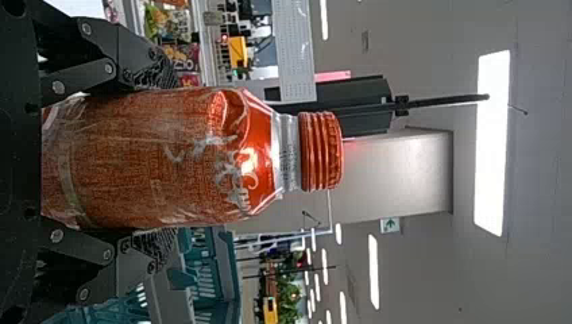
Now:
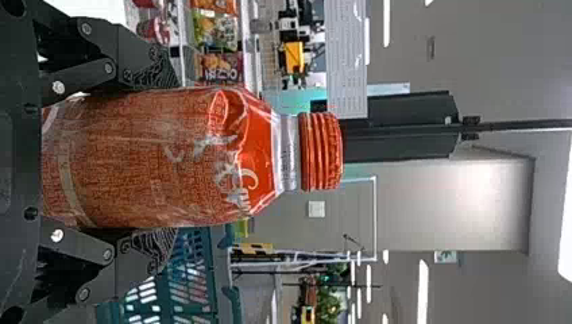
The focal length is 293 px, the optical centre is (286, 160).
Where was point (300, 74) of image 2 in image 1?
[244, 69]
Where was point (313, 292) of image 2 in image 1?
[273, 284]
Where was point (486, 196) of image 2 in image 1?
[418, 167]
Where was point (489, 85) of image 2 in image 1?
[414, 72]
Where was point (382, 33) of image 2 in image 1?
[321, 28]
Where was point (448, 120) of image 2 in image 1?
[383, 100]
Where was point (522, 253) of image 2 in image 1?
[448, 212]
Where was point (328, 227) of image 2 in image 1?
[287, 207]
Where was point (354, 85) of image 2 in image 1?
[303, 74]
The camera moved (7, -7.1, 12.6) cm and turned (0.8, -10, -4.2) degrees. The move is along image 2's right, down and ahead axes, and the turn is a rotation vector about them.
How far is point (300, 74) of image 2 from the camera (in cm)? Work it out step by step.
In image 1: (244, 69)
Lens distortion: small
With the camera's turn undone = (244, 69) rotated by (-0.8, 10, 4.2) degrees = (302, 73)
Disparity in x = 302 - 300 = 2 px, too small to triangulate
Estimated depth ≈ 833.6 cm
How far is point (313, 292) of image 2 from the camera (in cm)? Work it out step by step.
In image 1: (273, 284)
Lens distortion: small
With the camera's turn undone = (273, 284) rotated by (-0.8, 10, 4.2) degrees = (315, 290)
Disparity in x = 315 - 313 = 2 px, too small to triangulate
Estimated depth ≈ 727.3 cm
